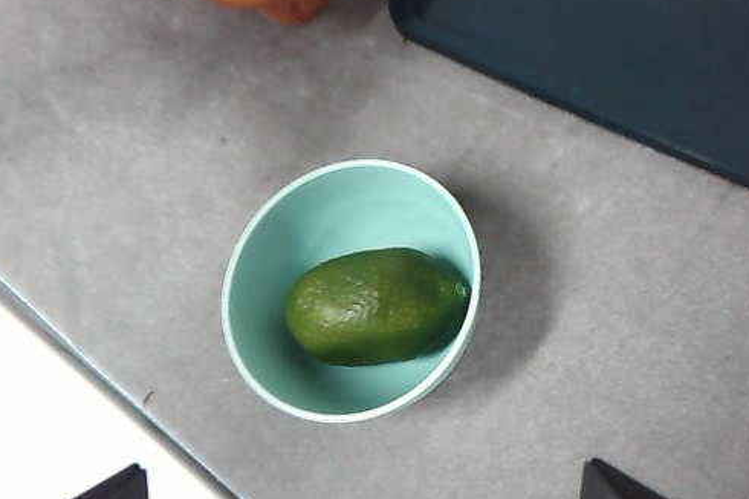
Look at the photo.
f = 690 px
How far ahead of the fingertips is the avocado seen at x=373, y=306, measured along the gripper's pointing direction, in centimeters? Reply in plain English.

Looking down the gripper's axis, the fingertips are behind the avocado seen at x=373, y=306 by 17.3cm.

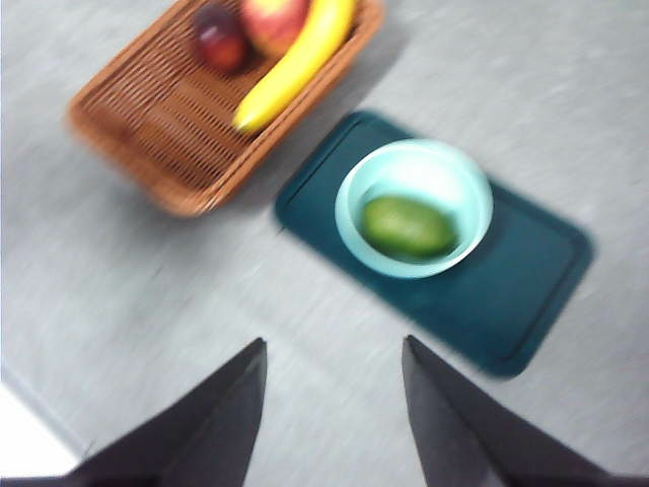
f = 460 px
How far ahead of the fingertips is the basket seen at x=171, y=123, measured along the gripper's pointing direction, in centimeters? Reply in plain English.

Looking down the gripper's axis, the fingertips are behind the basket seen at x=171, y=123 by 39.3cm.

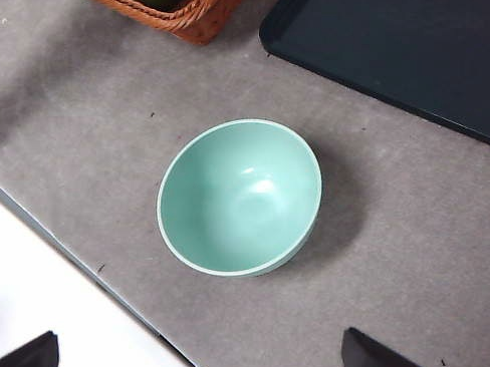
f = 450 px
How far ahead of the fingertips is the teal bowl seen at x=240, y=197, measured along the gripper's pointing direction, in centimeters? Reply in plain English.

Looking down the gripper's axis, the fingertips are behind the teal bowl seen at x=240, y=197 by 25.2cm.

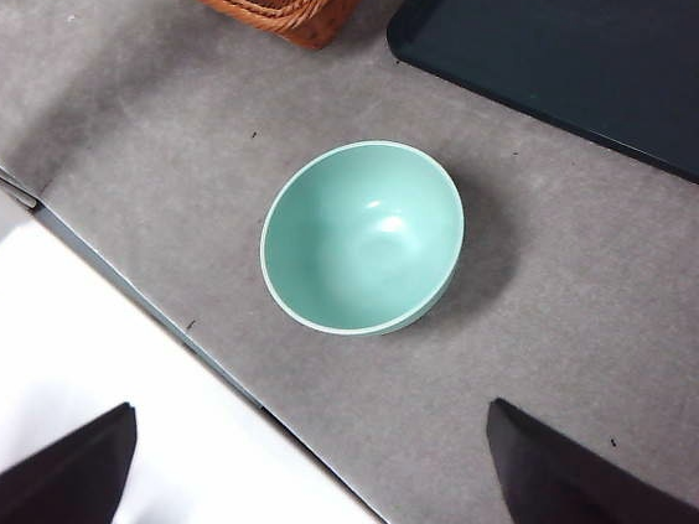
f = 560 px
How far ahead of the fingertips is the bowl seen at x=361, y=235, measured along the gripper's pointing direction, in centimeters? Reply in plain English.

Looking down the gripper's axis, the fingertips are behind the bowl seen at x=361, y=235 by 25.2cm.

